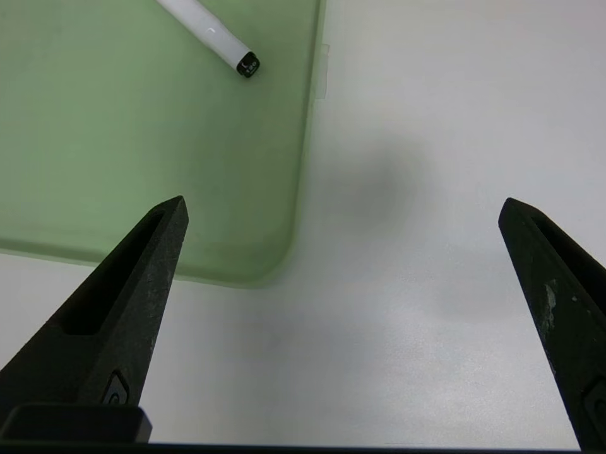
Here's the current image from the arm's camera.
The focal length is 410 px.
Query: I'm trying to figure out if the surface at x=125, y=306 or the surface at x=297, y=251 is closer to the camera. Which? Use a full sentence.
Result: Comparing the surface at x=125, y=306 and the surface at x=297, y=251, the smaller distance from the camera belongs to the surface at x=125, y=306.
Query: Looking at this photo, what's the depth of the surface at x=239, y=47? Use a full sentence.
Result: The surface at x=239, y=47 appears at a camera distance of 0.220 meters.
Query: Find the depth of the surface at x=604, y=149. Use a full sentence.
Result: The estimated depth of the surface at x=604, y=149 from the camera is 0.210 meters.
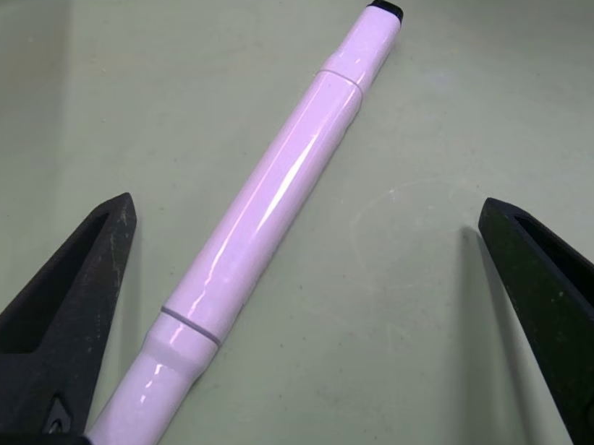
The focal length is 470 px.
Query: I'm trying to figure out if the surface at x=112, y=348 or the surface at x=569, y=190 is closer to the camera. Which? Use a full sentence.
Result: Comparing the surface at x=112, y=348 and the surface at x=569, y=190, the smaller distance from the camera belongs to the surface at x=112, y=348.
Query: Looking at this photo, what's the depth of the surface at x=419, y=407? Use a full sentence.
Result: The surface at x=419, y=407 appears at a camera distance of 0.115 meters.
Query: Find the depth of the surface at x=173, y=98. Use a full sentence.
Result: The estimated depth of the surface at x=173, y=98 from the camera is 0.146 meters.
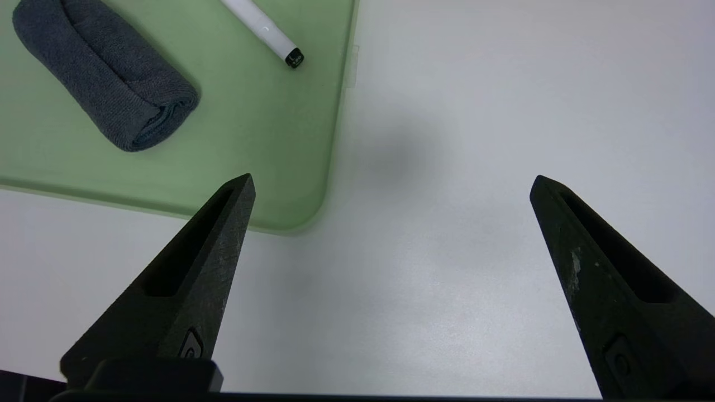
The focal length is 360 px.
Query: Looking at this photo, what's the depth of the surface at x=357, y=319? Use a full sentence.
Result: The surface at x=357, y=319 appears at a camera distance of 0.259 meters.
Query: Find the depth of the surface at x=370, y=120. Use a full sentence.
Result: The estimated depth of the surface at x=370, y=120 from the camera is 0.258 meters.
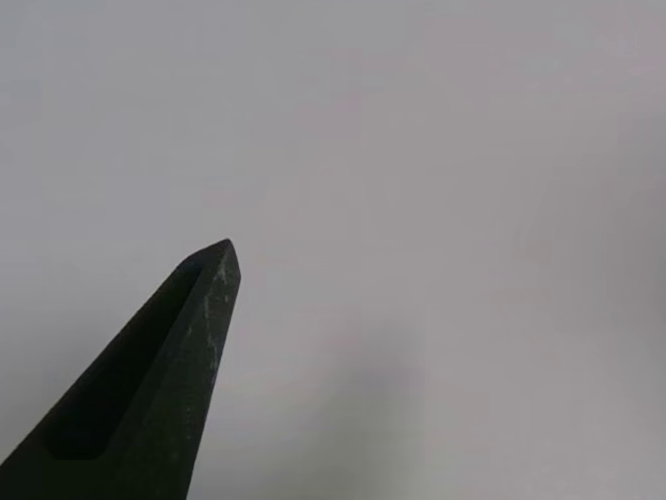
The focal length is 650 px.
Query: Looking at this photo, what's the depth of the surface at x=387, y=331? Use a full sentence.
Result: The surface at x=387, y=331 appears at a camera distance of 0.256 meters.
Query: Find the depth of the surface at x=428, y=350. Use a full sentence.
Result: The estimated depth of the surface at x=428, y=350 from the camera is 0.250 meters.
